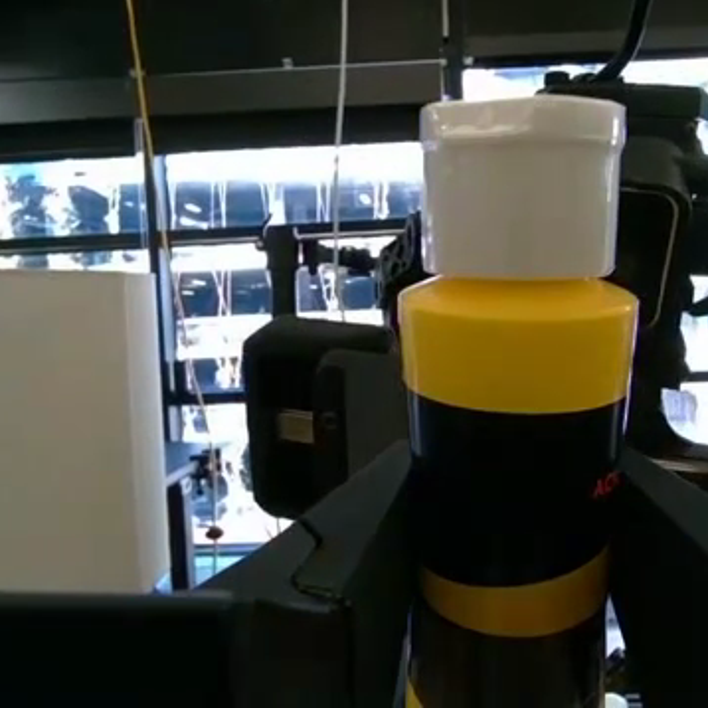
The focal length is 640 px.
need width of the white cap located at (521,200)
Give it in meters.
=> 0.024 m
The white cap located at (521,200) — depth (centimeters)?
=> 7.6 cm
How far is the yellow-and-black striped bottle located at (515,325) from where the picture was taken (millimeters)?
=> 76 mm
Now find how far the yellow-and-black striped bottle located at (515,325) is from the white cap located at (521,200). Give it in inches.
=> 0.6 in
